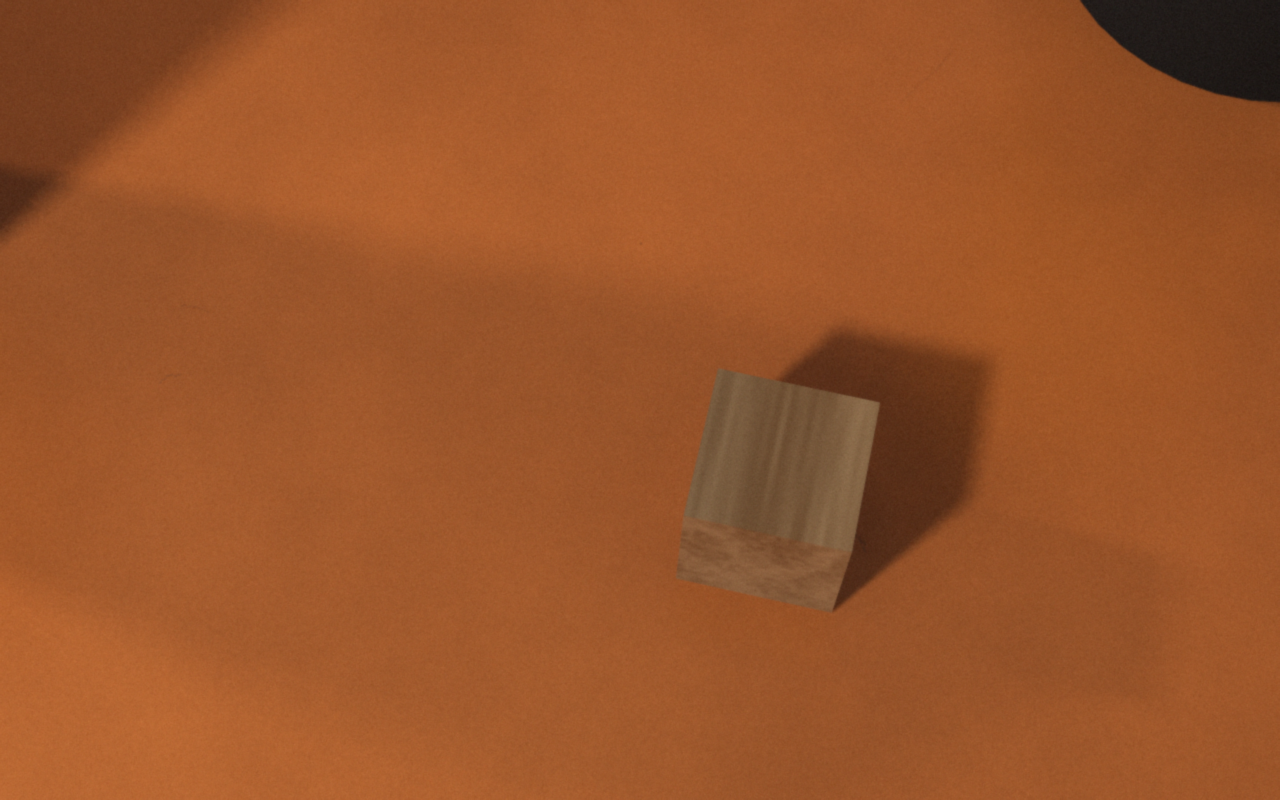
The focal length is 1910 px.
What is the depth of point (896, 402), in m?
0.327
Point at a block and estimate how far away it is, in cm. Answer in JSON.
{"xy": [776, 490], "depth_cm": 29.1}
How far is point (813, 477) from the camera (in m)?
0.292
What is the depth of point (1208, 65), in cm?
35.3
